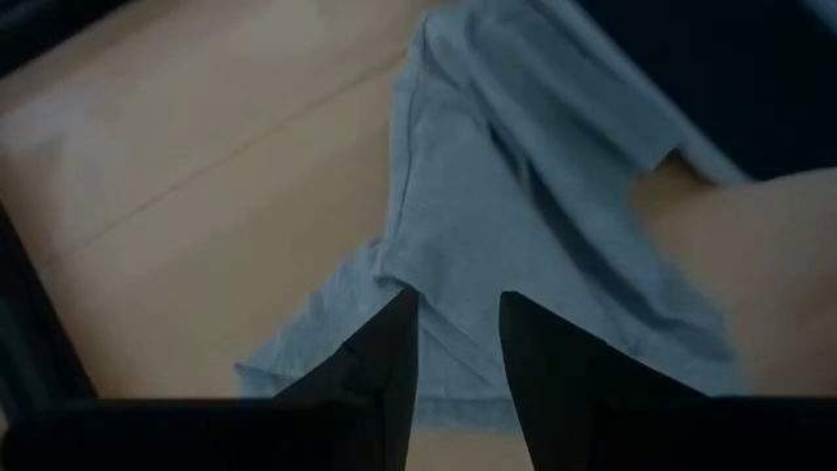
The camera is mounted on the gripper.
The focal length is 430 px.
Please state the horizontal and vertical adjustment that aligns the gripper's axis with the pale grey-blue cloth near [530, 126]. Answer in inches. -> 1.3 to the right; 1.6 up
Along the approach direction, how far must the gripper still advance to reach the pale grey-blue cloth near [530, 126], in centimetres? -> 7.8
